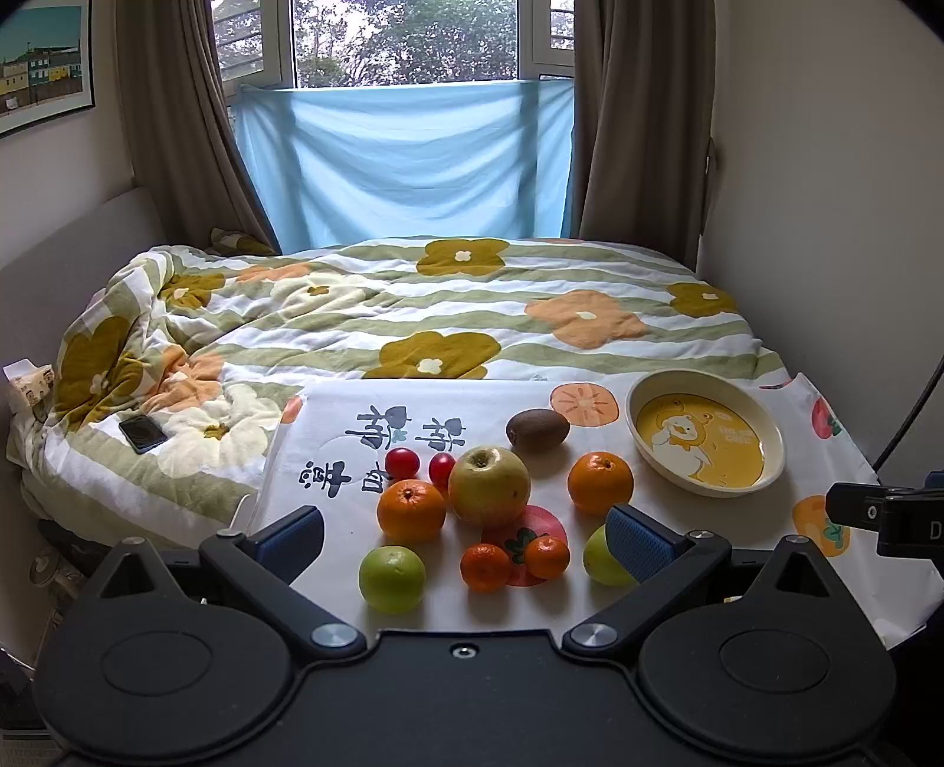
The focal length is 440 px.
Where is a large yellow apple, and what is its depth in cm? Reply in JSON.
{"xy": [488, 485], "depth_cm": 35.8}
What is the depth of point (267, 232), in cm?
159.0
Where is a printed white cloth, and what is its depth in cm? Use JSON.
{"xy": [331, 449], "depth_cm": 46.4}
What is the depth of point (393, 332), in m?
1.015
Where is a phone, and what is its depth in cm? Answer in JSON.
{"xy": [142, 432], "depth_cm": 74.7}
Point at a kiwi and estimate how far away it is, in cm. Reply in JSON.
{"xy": [537, 429], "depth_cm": 44.2}
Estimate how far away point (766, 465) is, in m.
0.408
